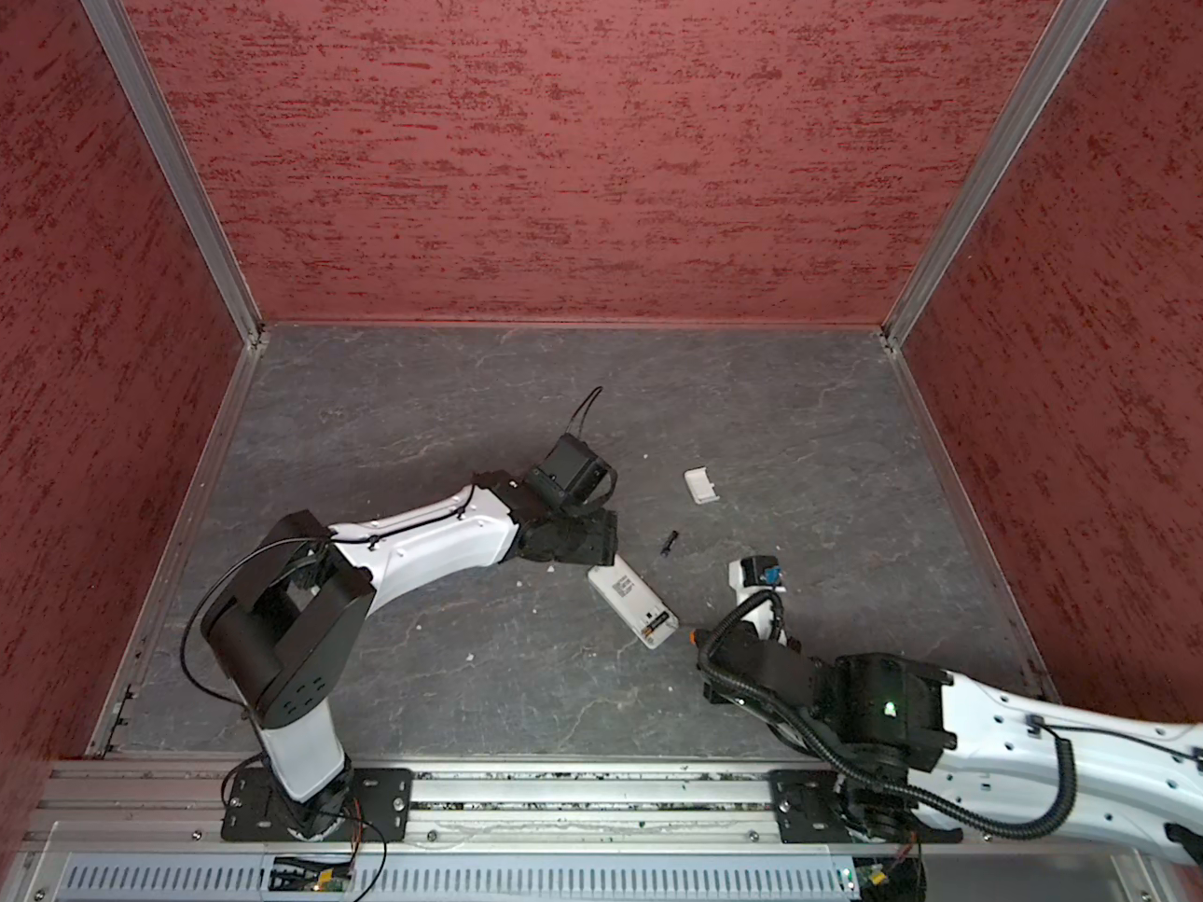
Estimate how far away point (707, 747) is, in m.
0.794
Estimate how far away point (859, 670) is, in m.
0.562
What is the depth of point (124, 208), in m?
0.906
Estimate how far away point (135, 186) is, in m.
0.933
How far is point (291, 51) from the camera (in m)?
0.892
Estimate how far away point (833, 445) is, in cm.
107.9
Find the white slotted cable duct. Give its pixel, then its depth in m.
(822, 874), 0.719 m
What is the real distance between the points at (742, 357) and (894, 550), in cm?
40.3
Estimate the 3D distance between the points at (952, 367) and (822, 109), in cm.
48.4
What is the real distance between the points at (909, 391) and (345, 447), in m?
0.988
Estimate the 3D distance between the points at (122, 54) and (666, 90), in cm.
71.3
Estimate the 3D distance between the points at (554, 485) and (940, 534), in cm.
63.9
